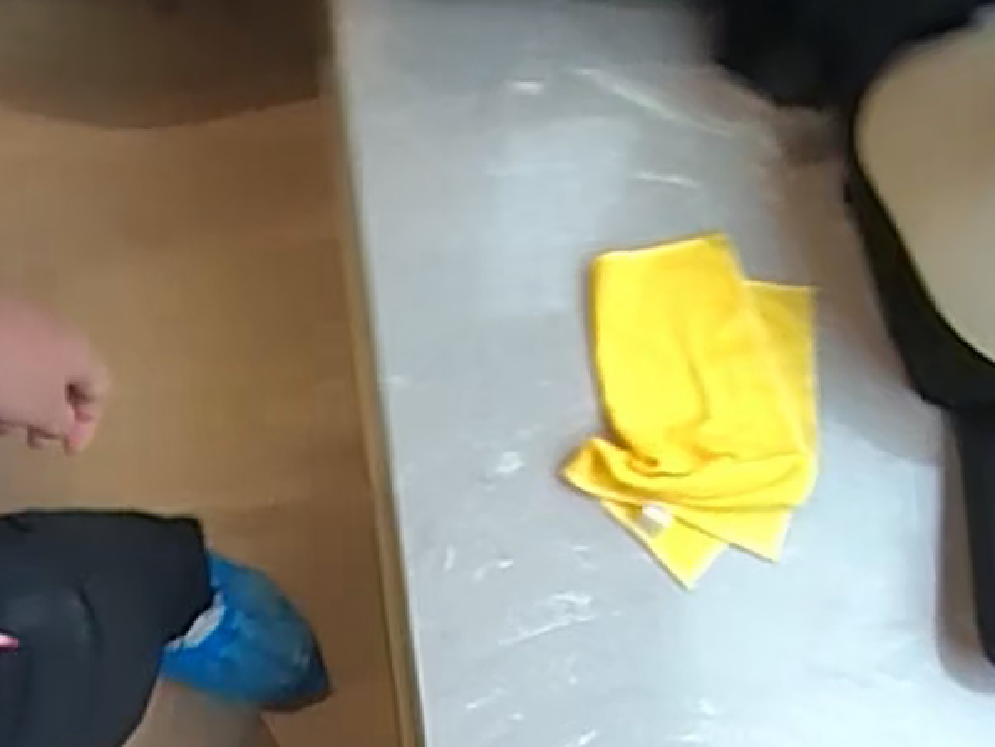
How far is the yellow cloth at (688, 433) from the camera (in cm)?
93.4
